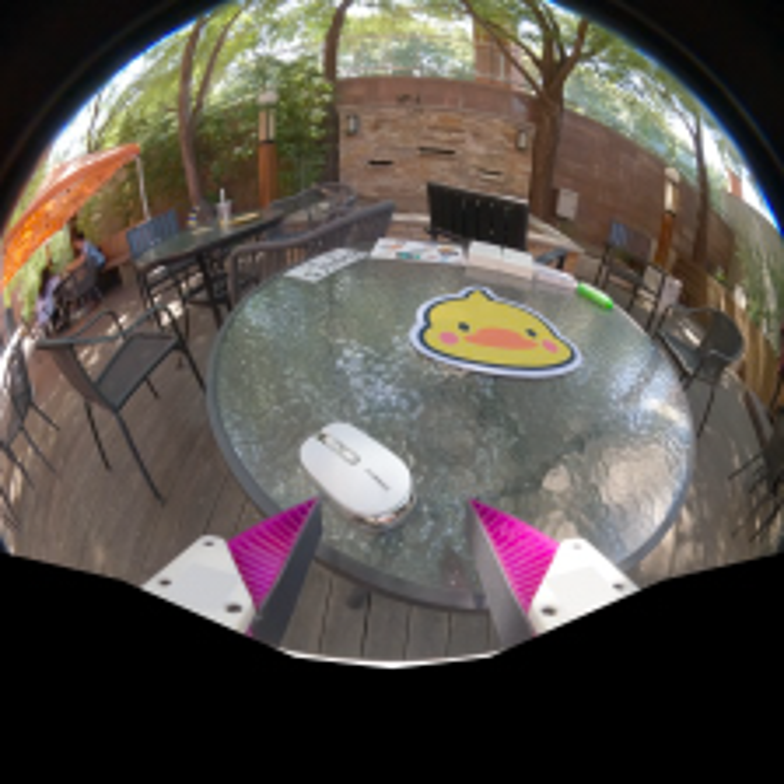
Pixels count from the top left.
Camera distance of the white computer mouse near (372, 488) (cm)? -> around 21.2 centimeters
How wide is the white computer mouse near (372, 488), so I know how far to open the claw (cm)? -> around 5.4 centimeters
